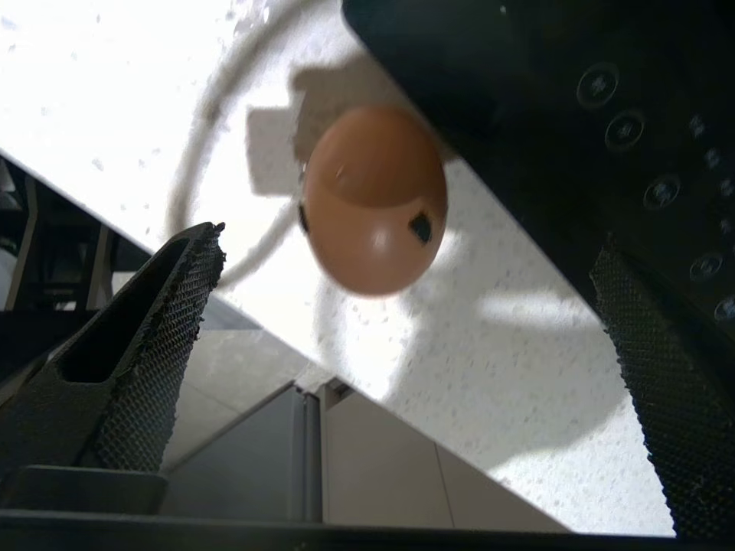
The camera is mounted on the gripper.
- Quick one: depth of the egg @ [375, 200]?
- 128mm.
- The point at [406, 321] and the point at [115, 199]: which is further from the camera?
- The point at [406, 321].
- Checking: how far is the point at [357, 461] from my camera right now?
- 1143mm.
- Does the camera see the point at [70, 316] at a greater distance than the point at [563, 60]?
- Yes.
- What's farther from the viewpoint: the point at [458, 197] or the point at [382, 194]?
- The point at [458, 197].
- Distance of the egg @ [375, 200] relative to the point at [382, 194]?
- 2mm.
